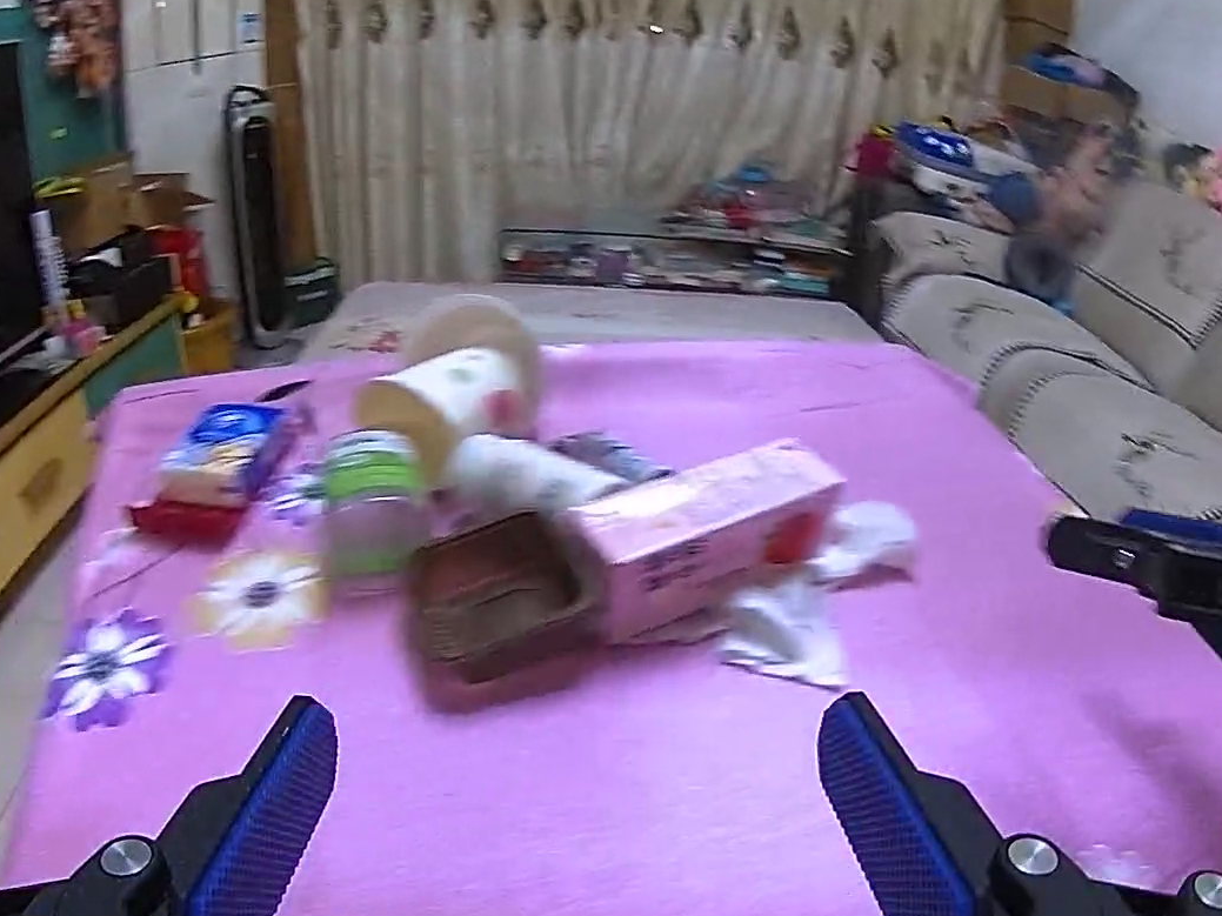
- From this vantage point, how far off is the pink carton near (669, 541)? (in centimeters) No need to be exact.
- ~28 cm.
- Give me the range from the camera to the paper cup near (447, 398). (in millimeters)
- ~364 mm.
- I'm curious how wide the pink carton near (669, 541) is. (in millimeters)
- ~50 mm.
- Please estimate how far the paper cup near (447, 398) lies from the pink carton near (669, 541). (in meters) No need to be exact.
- ~0.15 m.
